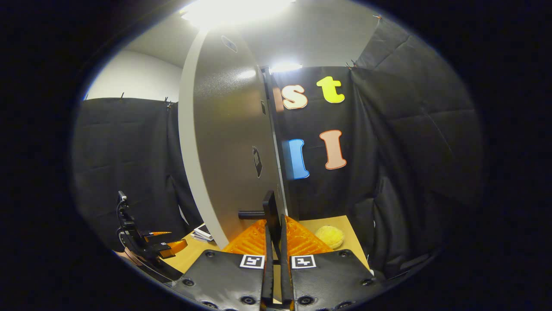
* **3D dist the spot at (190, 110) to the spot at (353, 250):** 83cm
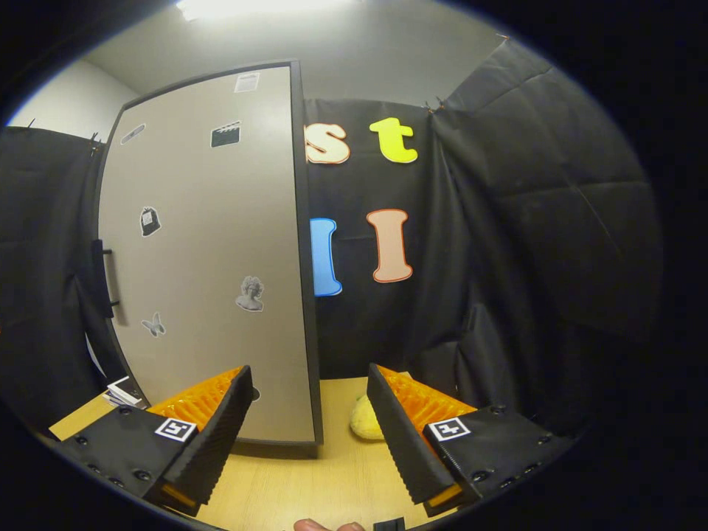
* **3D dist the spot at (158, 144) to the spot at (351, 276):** 89cm
